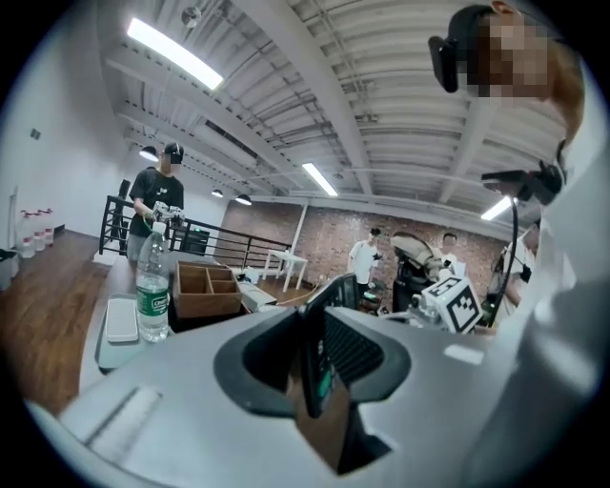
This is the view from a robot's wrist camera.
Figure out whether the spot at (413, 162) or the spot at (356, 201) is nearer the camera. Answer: Looking at the spot at (356, 201) and the spot at (413, 162), the camera sits closer to the spot at (413, 162).
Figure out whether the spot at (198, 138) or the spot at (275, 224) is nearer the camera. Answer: Looking at the spot at (275, 224) and the spot at (198, 138), the camera sits closer to the spot at (198, 138).
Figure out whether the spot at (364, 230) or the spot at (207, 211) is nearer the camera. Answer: Looking at the spot at (207, 211) and the spot at (364, 230), the camera sits closer to the spot at (364, 230).
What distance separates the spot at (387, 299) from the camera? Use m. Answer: In camera coordinates, the spot at (387, 299) has a depth of 2.97 m.
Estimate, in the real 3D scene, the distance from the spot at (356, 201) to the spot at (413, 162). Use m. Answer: As the crow flies, the spot at (356, 201) to the spot at (413, 162) is 1.90 m.
